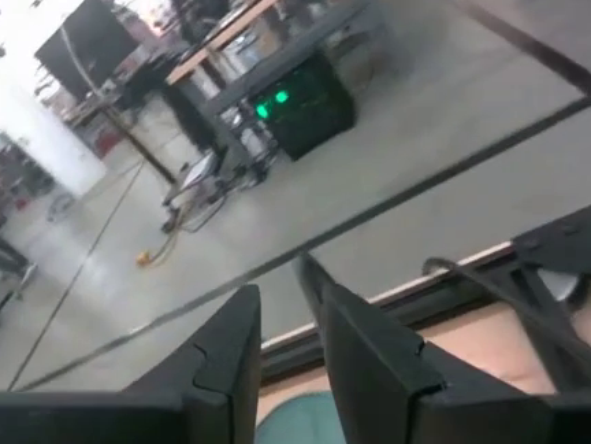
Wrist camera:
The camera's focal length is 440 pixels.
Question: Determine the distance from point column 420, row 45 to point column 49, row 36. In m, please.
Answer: 2.4 metres

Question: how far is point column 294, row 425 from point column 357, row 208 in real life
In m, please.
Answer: 1.7 metres

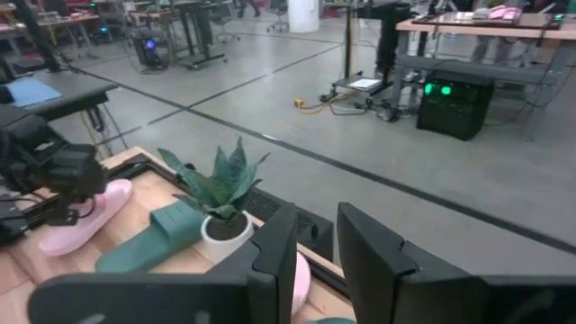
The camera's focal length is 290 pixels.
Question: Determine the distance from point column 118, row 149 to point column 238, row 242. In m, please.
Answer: 2.7 metres

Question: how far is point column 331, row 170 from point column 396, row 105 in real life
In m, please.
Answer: 1.2 metres

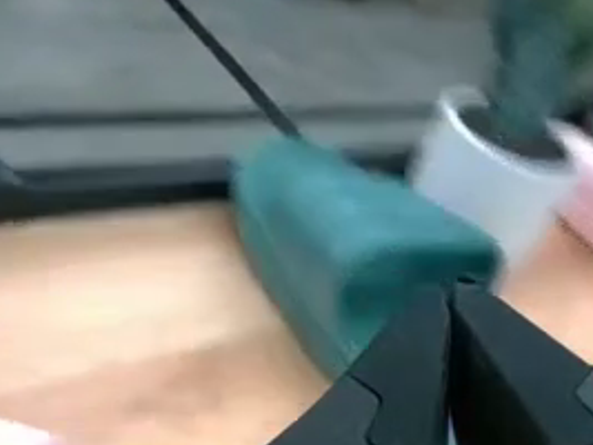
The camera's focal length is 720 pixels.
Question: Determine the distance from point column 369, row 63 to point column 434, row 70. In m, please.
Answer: 0.4 metres

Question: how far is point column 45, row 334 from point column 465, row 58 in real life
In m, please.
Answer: 3.3 metres

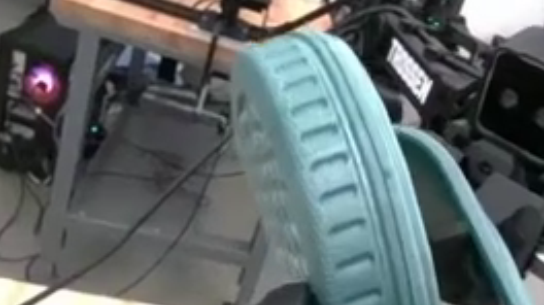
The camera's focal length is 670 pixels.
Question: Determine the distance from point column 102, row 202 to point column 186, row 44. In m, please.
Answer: 0.7 metres

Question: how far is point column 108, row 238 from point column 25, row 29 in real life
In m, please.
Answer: 0.8 metres

